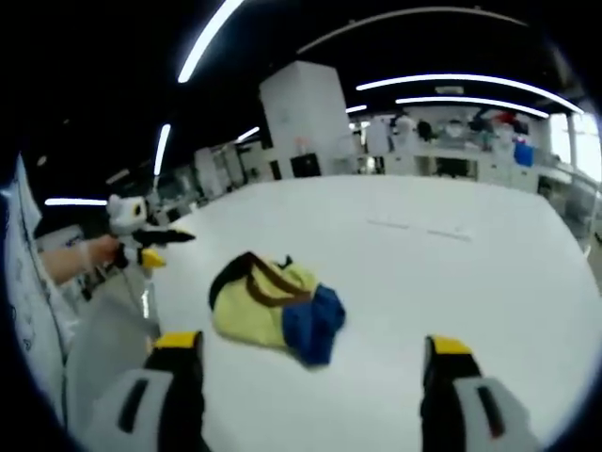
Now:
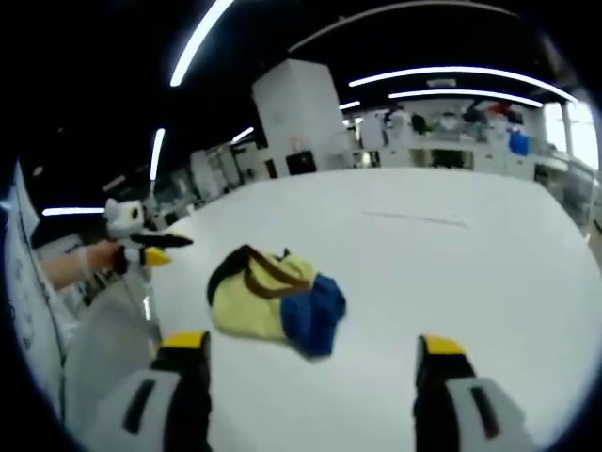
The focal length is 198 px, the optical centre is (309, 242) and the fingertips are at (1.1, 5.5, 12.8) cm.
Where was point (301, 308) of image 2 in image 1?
[302, 318]
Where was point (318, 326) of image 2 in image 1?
[318, 336]
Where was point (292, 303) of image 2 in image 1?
[293, 314]
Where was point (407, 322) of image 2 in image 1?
[406, 333]
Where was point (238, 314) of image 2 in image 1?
[239, 321]
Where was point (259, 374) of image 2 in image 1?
[258, 380]
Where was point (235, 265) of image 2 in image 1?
[238, 270]
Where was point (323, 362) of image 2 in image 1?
[320, 370]
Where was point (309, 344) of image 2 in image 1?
[309, 353]
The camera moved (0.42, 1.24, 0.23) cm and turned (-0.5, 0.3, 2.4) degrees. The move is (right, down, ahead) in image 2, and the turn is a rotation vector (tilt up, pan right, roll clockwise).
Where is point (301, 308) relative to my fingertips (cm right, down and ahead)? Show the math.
Same point in image 1: (302, 318)
Lens distortion: small
Corrected for the turn = (302, 318) rotated by (0.5, -0.3, -2.4) degrees = (304, 316)
Shift in y = 316 - 308 = 8 px, too small to triangulate
Depth by eye ~ 24.0 cm
Right of the camera ~ -1.0 cm
Down from the camera ~ 8.3 cm
Offset = (right, down, depth) - fingertips = (-1.0, 8.3, 24.0) - (1.1, 5.5, 12.8) = (-2.1, 2.8, 11.2) cm
Between the fingers? no
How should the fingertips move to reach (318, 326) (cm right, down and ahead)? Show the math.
Same point in image 1: (318, 336)
Lens distortion: small
Corrected for the turn = (318, 336) rotated by (0.5, -0.3, -2.4) degrees = (321, 333)
Shift in y = 333 - 326 = 7 px, too small to triangulate
Depth by eye ~ 22.5 cm
Right of the camera ~ 1.1 cm
Down from the camera ~ 10.2 cm
Offset = (right, down, depth) - fingertips = (1.1, 10.2, 22.5) - (1.1, 5.5, 12.8) = (0.0, 4.7, 9.7) cm
Between the fingers? no
